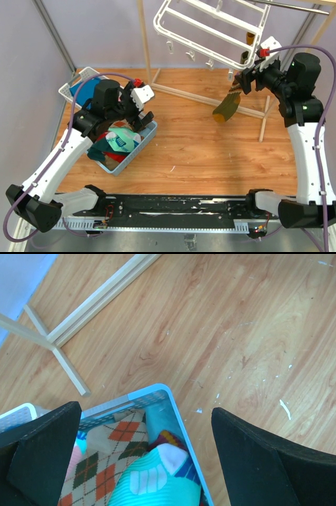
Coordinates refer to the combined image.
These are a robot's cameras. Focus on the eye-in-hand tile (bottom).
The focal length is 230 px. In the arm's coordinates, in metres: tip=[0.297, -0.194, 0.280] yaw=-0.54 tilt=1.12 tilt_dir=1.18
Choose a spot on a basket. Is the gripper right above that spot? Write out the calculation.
Basket: pixel (166, 393)
Spot straight below the gripper: (184, 424)
Error right in the picture ≈ -0.029 m
Error up in the picture ≈ 0.048 m
Picture right, in the arm's axes = (cos(yaw), sin(yaw)) = (cos(-0.54), sin(-0.54)) = (0.858, -0.514)
Picture up, in the arm's axes = (-sin(yaw), cos(yaw)) = (0.514, 0.858)
Move = error right · picture right + error up · picture up = -0.029 · (0.858, -0.514) + 0.048 · (0.514, 0.858) = (0.000, 0.056) m
Target = tip + move = (0.297, -0.194) + (0.000, 0.056) = (0.297, -0.138) m
Distance to move = √(0.000² + 0.056²) = 0.056 m
Lined up (within 0.02 m)? 0.056 ≥ 0.02, so no
